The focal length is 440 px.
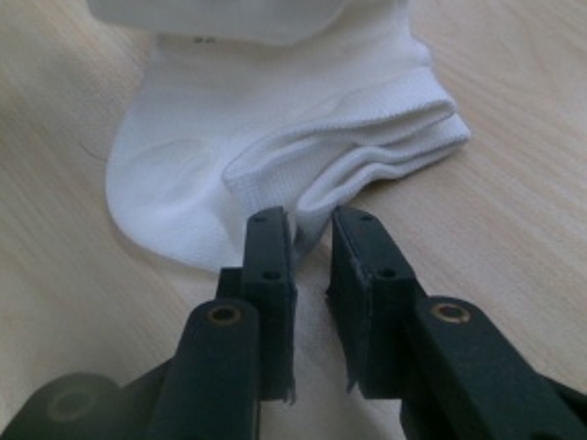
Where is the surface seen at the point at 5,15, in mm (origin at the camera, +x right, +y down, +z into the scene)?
(-104, -74, 152)

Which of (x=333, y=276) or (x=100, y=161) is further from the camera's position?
(x=100, y=161)

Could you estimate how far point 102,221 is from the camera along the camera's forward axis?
119 millimetres

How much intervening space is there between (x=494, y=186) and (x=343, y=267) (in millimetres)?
67

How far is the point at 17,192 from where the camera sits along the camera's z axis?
122 mm

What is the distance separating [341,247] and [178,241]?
0.038m

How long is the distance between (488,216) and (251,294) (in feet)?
0.269

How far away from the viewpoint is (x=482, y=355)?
58 millimetres

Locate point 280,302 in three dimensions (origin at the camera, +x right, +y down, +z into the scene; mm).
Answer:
(-2, 13, 70)

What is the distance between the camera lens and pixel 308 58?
13.2cm

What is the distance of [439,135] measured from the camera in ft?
0.390

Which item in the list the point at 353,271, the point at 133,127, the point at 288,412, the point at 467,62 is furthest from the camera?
the point at 467,62

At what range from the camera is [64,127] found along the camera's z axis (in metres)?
0.132

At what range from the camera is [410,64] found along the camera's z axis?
0.415 feet

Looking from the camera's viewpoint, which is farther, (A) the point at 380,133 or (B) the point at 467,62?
(B) the point at 467,62

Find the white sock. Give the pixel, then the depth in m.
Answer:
(268, 157), 0.108 m

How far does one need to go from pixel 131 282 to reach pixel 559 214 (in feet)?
0.384

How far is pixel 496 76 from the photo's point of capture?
0.482ft
